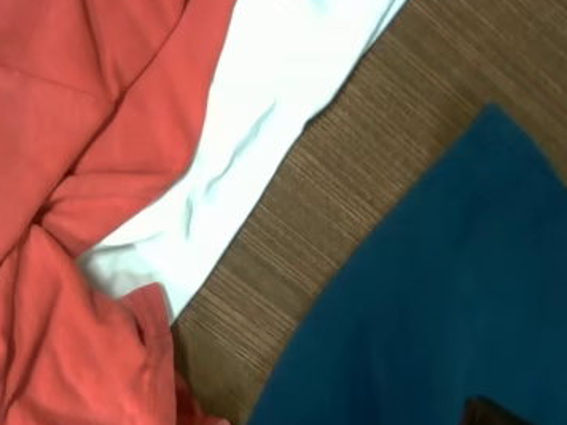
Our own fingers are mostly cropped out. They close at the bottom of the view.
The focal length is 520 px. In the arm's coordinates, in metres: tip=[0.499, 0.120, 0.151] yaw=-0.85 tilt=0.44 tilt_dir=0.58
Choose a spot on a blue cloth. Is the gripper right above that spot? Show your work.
Blue cloth: pixel (483, 301)
Going straight down, the gripper lands at: (198, 300)
Gap right in the image ≈ 0.147 m
Gap up in the image ≈ -0.001 m
Image right, in the arm's axes = (cos(yaw), sin(yaw)) = (cos(-0.85), sin(-0.85)) = (0.660, -0.751)
Image up, in the arm's axes = (-sin(yaw), cos(yaw)) = (0.751, 0.660)
Move = gap right * image right + gap up * image up = 0.147 * (0.660, -0.751) + (-0.001) * (0.751, 0.660) = (0.096, -0.111) m
Goal = tip + move = (0.499, 0.120) + (0.096, -0.111) = (0.595, 0.009) m
Length of the move = sqrt(0.096^2 + (-0.111)^2) = 0.147 m
Lined up (within 0.02 m)? 0.147 >= 0.02, so no
